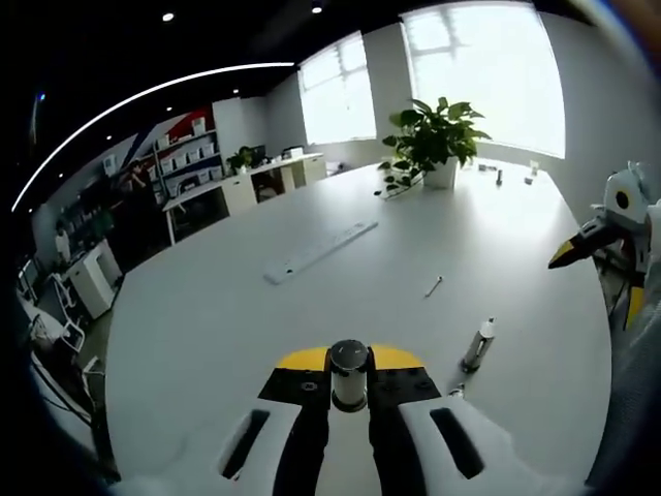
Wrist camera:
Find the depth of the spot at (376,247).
approximately 1.5 feet
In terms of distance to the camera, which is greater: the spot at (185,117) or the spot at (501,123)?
the spot at (185,117)
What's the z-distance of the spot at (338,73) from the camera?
approximately 8.7 feet
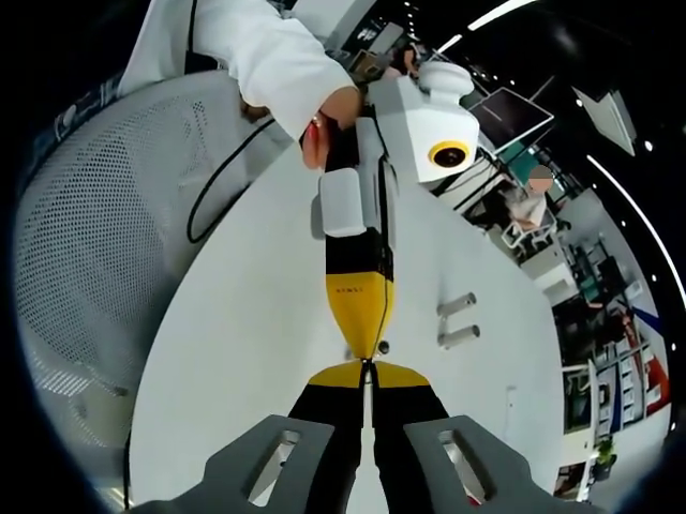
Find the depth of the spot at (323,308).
approximately 0.8 feet
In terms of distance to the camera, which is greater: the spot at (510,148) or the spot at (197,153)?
the spot at (510,148)
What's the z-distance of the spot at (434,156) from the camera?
approximately 0.4 feet
